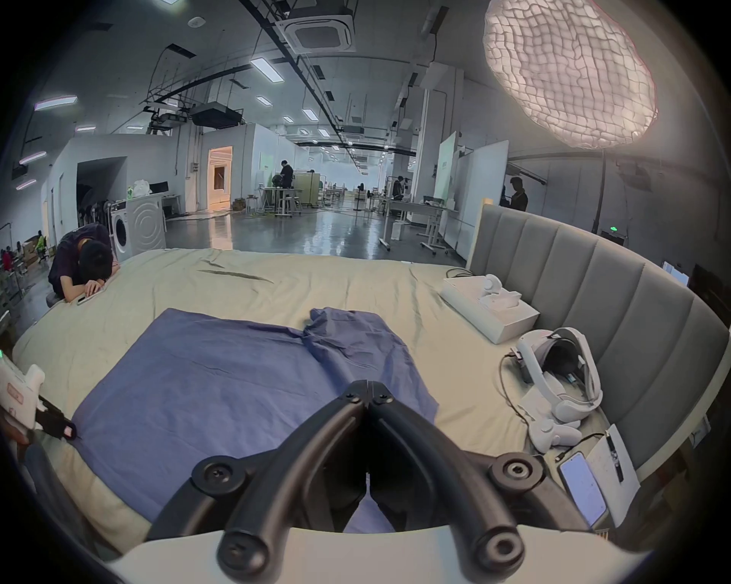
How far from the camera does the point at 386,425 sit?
0.238 feet

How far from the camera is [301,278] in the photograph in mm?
735

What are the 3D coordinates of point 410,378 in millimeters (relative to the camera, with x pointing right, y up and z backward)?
(87, -165, -387)

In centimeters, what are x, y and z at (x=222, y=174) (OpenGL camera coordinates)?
(-488.8, 403.1, -567.3)

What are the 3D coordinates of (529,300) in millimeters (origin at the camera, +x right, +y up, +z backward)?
(557, -27, -599)

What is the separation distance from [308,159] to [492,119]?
19.626ft

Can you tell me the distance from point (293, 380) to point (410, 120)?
7641 mm

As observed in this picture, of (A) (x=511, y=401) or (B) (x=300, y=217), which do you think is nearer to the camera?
(A) (x=511, y=401)

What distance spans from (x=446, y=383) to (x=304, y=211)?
639.1cm

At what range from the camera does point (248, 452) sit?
215mm

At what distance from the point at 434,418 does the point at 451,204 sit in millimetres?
3724

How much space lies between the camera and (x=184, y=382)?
281 mm

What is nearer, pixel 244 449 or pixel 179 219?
pixel 244 449

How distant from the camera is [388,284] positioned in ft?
2.540

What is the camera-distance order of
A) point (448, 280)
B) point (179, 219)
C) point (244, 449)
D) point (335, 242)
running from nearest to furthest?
1. point (244, 449)
2. point (448, 280)
3. point (335, 242)
4. point (179, 219)

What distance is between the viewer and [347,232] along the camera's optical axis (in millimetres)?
4021

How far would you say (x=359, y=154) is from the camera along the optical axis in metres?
6.045

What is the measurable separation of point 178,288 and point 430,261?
2.862m

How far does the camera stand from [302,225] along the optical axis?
431.2cm

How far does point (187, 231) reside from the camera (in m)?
3.528

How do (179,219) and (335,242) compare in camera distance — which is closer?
(335,242)

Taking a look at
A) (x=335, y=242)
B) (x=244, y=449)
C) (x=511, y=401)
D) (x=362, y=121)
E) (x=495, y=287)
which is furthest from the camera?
(x=362, y=121)

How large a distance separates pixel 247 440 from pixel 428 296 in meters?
0.652
